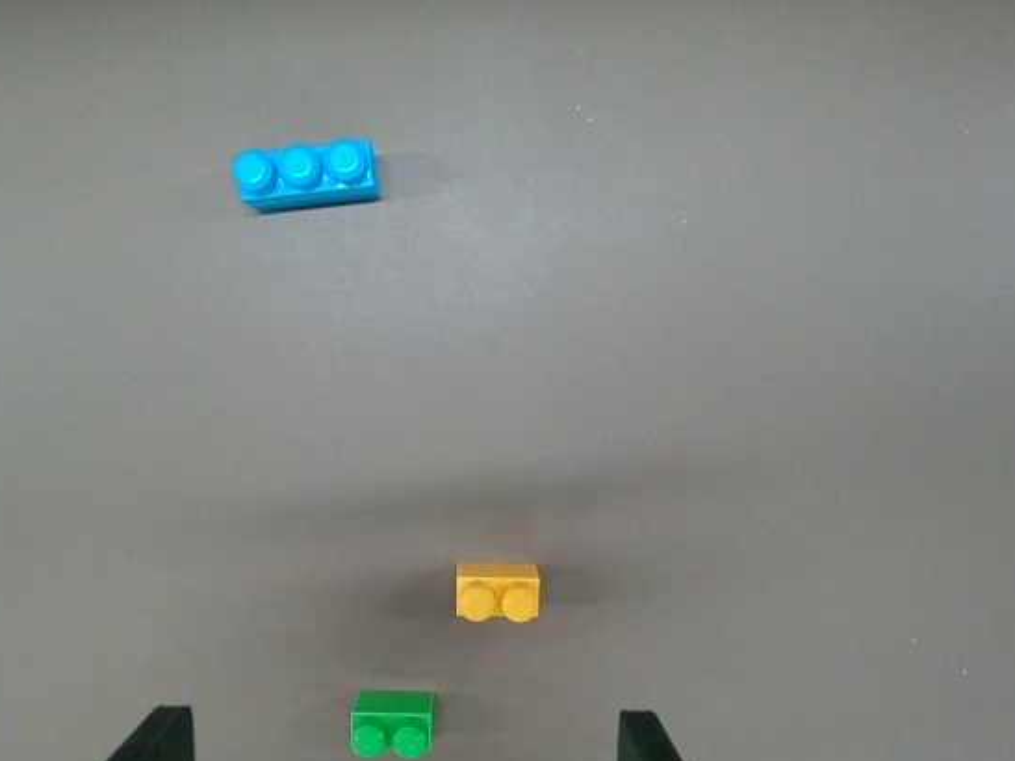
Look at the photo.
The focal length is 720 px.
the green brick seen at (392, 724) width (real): 6.4 cm
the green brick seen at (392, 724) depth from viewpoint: 56.4 cm
